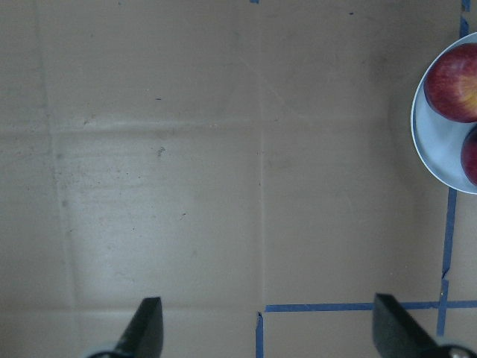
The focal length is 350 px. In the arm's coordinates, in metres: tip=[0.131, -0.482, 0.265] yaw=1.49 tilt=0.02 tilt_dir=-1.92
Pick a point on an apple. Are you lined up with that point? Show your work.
Apple: pixel (451, 80)
Where the gripper would land: (254, 203)
Offset right in the picture ≈ 0.192 m
Offset up in the picture ≈ 0.131 m
Picture right, in the arm's axes = (cos(yaw), sin(yaw)) = (cos(1.49), sin(1.49)) = (0.081, 0.997)
Picture up, in the arm's axes = (-sin(yaw), cos(yaw)) = (-0.997, 0.081)
Move = offset right × picture right + offset up × picture up = 0.192 × (0.081, 0.997) + 0.131 × (-0.997, 0.081) = (-0.115, 0.202) m
Target = tip + move = (0.131, -0.482) + (-0.115, 0.202) = (0.016, -0.280) m
Length of the move = √((-0.115)² + 0.202²) = 0.232 m
Lined up (within 0.02 m)? 0.232 ≥ 0.02, so no
